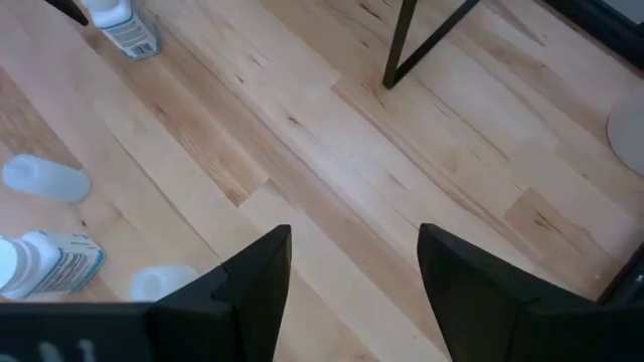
From the hand's current position, the labelled bottle at (119, 19) is to the left.
From the end effector fingertips to the white cap at (157, 281) it is 0.21 m.
Only counting the approach direction, the labelled bottle at (119, 19) is forward of the fingertip plane by 0.25 m.
The gripper-frame vertical offset from the gripper line to the labelled bottle at (119, 19) comes out to 0.09 m up.
